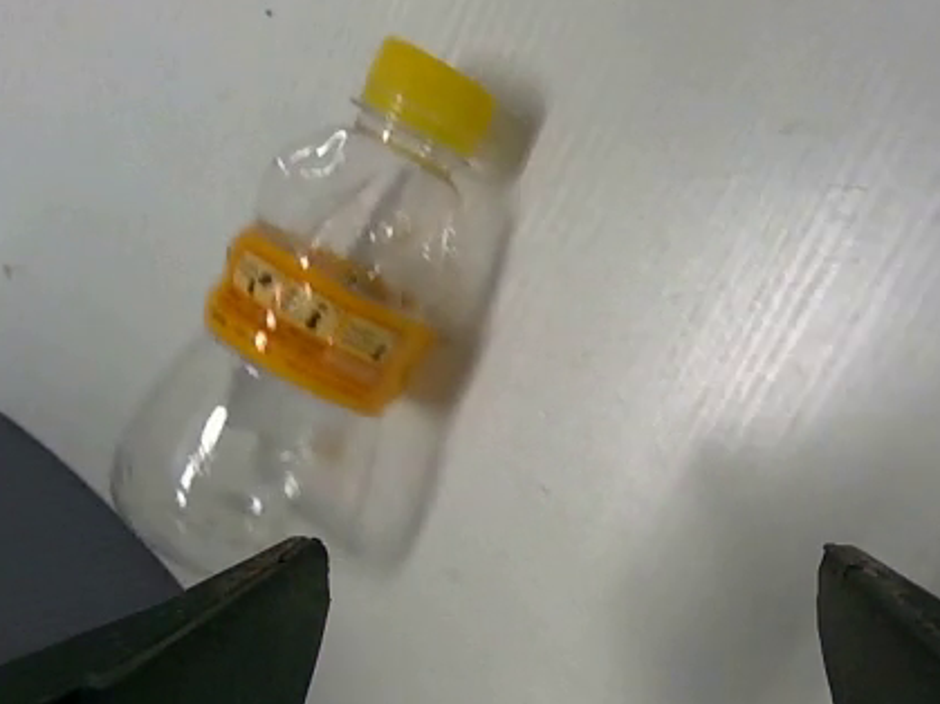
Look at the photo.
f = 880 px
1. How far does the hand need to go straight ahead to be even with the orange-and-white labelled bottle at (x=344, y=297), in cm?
8.5
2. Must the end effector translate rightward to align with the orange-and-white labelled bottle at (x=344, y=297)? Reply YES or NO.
NO
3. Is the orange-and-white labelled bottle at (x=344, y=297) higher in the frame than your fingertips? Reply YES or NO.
YES
